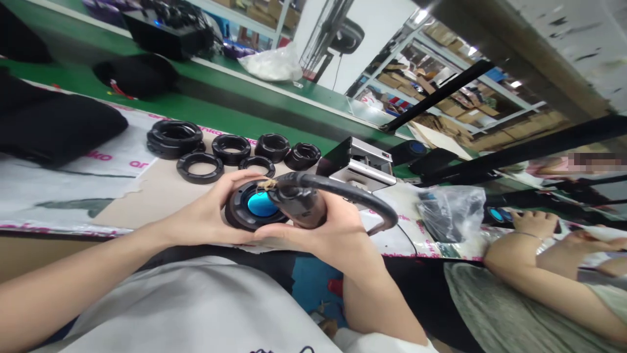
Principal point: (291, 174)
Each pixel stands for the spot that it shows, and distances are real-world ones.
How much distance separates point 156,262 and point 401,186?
2.575 ft

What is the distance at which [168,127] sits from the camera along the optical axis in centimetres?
30.1

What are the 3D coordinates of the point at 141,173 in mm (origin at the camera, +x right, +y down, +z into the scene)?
(-279, -3, 286)

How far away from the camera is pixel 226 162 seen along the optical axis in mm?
350

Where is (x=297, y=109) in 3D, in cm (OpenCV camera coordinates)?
(3.0, -36.2, 64.6)

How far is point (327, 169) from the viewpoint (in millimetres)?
452

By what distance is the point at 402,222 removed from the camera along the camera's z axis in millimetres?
457

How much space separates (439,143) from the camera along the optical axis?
1004 millimetres

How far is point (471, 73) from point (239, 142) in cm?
88.7

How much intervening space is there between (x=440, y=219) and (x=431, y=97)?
65.0cm

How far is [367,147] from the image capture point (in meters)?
0.380

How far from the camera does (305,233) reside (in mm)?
152

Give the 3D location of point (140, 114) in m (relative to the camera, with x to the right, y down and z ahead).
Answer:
(-0.331, -0.176, 0.338)

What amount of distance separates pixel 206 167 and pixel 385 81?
219.2 cm

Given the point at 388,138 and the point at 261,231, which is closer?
the point at 261,231

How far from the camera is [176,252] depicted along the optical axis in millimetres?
397

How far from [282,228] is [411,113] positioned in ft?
3.025

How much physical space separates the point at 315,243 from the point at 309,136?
470mm

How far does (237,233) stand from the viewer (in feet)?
0.585
